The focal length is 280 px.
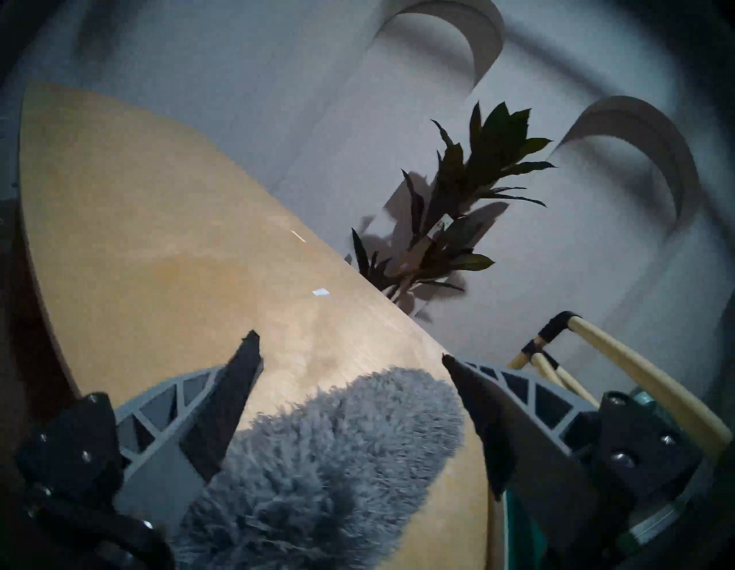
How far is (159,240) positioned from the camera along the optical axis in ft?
1.024

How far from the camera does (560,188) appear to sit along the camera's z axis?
1342 mm

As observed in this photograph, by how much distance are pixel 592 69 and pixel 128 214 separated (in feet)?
6.150

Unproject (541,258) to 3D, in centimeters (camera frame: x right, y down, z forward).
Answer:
(96.4, -13.3, 140.8)

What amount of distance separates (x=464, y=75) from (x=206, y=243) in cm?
172.7

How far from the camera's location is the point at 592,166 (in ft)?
4.154

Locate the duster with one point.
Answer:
(318, 457)

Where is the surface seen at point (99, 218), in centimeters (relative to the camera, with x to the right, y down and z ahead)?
(-29.2, -7.2, 26.4)

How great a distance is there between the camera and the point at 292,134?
1.702 meters

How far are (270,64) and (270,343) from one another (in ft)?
6.575

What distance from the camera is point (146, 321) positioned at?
21.7 cm

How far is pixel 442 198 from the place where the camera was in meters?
1.167

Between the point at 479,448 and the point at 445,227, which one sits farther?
the point at 445,227

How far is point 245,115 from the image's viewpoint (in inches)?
66.52

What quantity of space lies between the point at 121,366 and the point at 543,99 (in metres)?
1.711

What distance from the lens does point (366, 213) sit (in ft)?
5.533

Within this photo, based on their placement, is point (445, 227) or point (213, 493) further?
point (445, 227)

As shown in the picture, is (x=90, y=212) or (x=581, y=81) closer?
(x=90, y=212)
